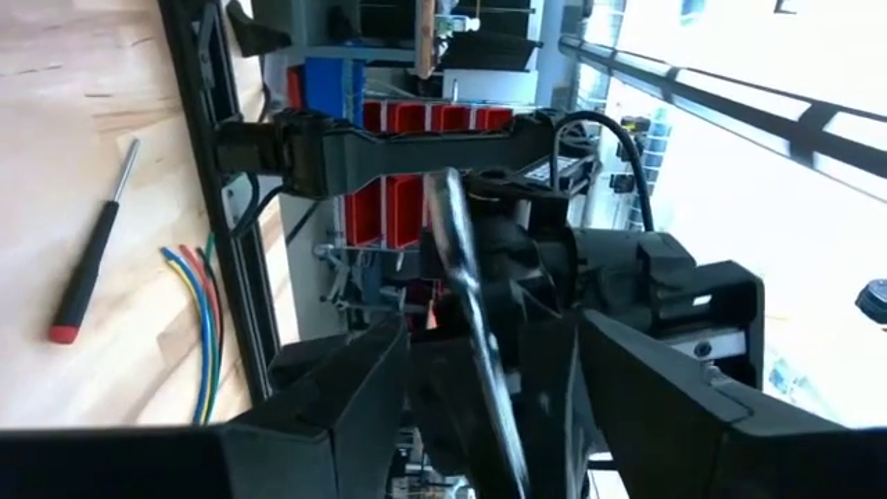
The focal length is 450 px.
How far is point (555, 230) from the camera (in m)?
0.276
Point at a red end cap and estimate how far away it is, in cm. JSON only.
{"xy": [63, 333], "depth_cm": 29.8}
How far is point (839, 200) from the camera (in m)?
2.434
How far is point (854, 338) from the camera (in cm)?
231.2
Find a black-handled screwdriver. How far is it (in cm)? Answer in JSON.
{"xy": [85, 276], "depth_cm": 31.6}
